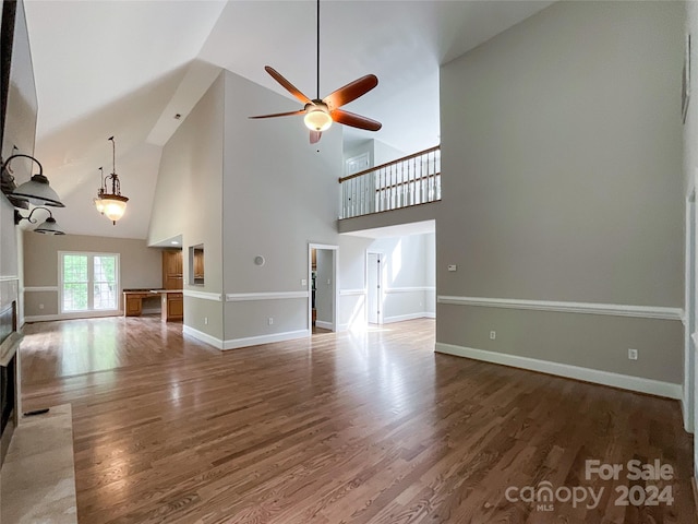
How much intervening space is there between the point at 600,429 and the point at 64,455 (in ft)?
13.6

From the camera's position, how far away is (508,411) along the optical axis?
3029mm

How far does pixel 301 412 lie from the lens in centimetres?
302

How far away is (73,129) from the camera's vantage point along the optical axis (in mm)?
4293

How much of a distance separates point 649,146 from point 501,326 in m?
2.71

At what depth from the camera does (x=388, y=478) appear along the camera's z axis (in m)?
2.03

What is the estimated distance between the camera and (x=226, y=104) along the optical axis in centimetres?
547

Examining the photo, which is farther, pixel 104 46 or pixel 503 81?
pixel 503 81

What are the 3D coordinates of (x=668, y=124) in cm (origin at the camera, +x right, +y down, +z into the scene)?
(343, -147, 338)

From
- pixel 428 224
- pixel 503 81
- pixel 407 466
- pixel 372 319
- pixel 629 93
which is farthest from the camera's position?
pixel 372 319

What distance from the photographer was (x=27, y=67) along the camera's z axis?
84.4 inches

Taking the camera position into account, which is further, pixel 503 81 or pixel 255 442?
pixel 503 81

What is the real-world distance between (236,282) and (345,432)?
3643mm

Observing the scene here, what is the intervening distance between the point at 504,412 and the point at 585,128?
11.6ft

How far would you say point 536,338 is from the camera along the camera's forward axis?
4230 mm

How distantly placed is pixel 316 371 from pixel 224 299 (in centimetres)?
222

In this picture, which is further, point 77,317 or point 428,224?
point 77,317

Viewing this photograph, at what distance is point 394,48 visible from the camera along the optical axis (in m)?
5.07

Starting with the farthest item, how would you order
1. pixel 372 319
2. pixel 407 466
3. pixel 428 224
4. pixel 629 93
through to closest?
pixel 372 319, pixel 428 224, pixel 629 93, pixel 407 466

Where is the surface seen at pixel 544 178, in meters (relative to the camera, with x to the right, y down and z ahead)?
(2.61, -1.11, 4.19)

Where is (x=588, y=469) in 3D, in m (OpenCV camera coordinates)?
(1.62, 1.41, 2.12)

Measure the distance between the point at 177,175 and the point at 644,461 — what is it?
890 cm

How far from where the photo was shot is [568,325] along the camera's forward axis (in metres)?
3.98
